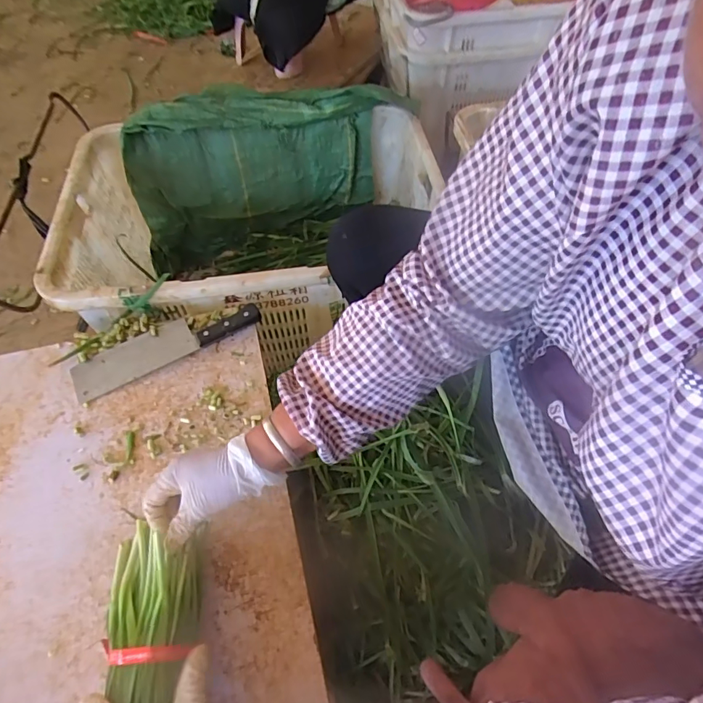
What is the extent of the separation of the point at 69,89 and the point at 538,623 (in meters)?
1.88

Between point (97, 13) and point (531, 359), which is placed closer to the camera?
point (531, 359)

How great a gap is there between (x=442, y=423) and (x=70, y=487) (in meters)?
0.47

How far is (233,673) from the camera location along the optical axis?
0.45 meters

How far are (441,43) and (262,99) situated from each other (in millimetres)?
507

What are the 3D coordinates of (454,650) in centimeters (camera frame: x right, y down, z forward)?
(13.0, 38.0, 57.2)

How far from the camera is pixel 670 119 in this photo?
0.616ft

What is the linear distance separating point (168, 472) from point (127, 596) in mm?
115

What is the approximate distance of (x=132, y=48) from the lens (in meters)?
1.54

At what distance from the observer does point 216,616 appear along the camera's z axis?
0.48 meters

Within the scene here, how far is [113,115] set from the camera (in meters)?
1.40

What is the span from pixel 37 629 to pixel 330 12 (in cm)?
148.5

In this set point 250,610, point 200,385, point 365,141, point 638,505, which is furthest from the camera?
point 365,141

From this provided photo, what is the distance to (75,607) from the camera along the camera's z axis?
0.48 m

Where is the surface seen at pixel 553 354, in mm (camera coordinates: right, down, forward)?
(198, 3, 442)

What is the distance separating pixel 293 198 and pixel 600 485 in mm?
921

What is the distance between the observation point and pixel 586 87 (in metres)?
0.21

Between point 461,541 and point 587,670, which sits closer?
point 587,670

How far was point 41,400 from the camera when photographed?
609 millimetres

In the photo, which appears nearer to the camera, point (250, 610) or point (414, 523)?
point (250, 610)

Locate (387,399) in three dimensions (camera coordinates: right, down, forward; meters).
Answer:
(0.036, 0.047, 0.443)

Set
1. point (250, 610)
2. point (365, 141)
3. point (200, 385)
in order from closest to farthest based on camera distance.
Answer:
point (250, 610)
point (200, 385)
point (365, 141)

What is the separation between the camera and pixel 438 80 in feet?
3.76
